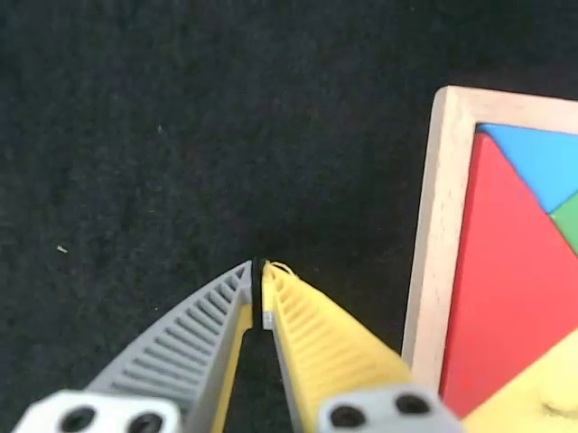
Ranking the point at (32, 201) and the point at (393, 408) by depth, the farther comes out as the point at (32, 201).
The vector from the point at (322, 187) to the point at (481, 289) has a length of 5.7 cm.
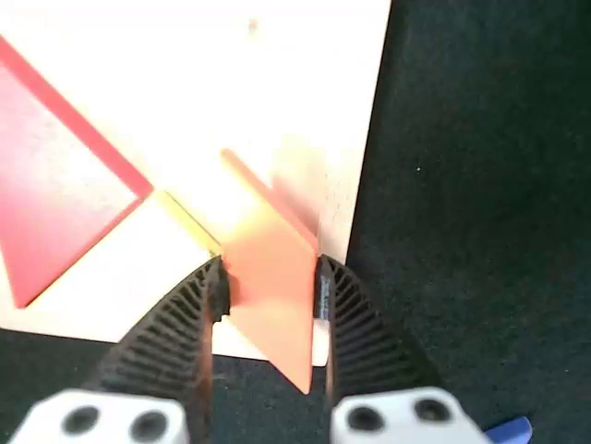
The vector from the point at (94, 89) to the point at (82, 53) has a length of 1.0 cm.
